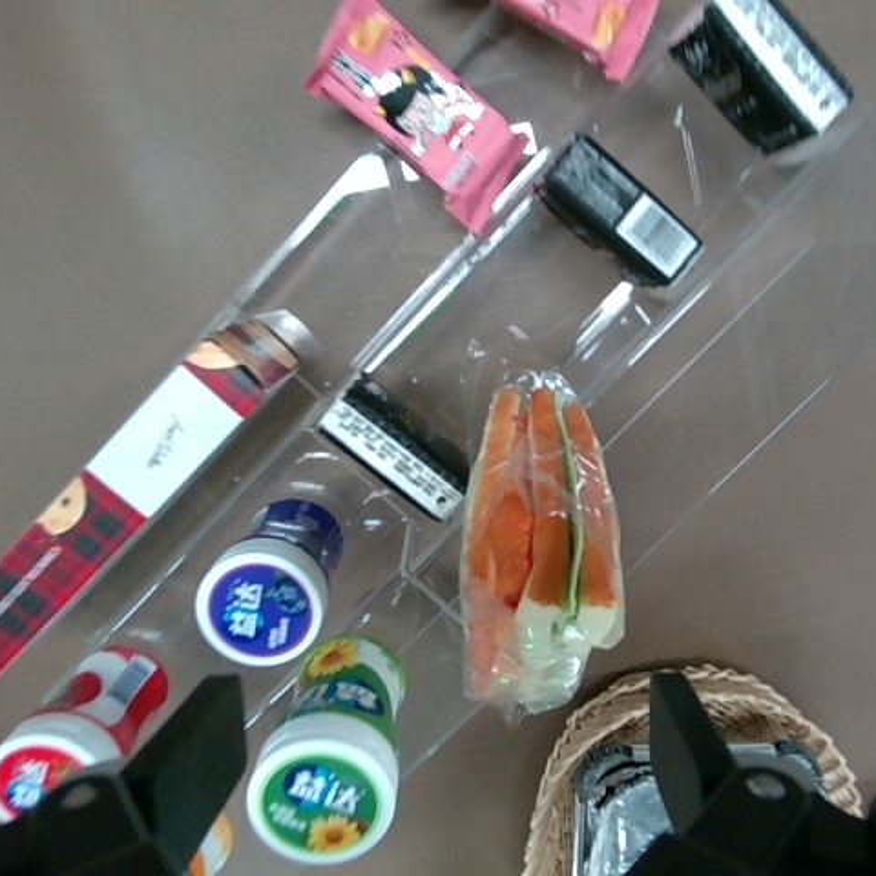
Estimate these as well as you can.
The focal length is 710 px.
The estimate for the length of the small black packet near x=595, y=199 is 2.9 in.
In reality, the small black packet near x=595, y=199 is 1.3 in wide.
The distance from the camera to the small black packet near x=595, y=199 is 11.8 in.
